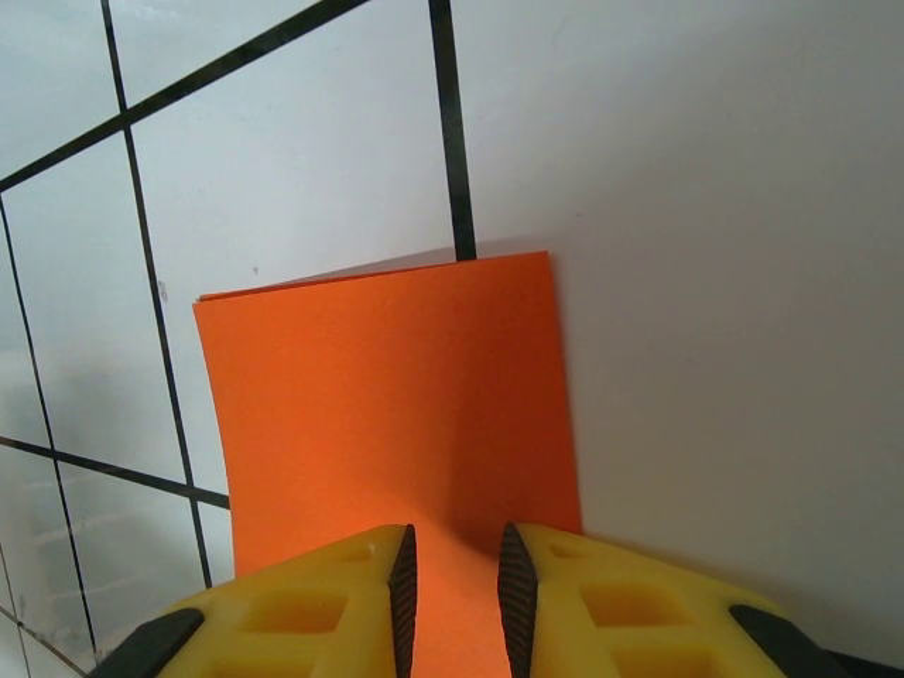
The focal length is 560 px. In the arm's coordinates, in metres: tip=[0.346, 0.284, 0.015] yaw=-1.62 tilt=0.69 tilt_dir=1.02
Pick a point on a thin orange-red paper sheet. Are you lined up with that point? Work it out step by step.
Thin orange-red paper sheet: pixel (400, 396)
Spot straight below the gripper: (477, 540)
Error right in the picture: about -0.016 m
Error up in the picture: about 0.023 m
Picture right, in the arm's axes = (cos(yaw), sin(yaw)) = (cos(-1.62), sin(-1.62)) = (-0.049, -0.999)
Picture up, in the arm's axes = (-sin(yaw), cos(yaw)) = (0.999, -0.049)
Move = error right * picture right + error up * picture up = -0.016 * (-0.049, -0.999) + 0.023 * (0.999, -0.049) = (0.024, 0.015) m
Target = tip + move = (0.346, 0.284) + (0.024, 0.015) = (0.370, 0.299) m
Distance to move = sqrt(0.024^2 + 0.015^2) = 0.028 m
Lined up (within 0.02 m)? 0.028 >= 0.02, so no
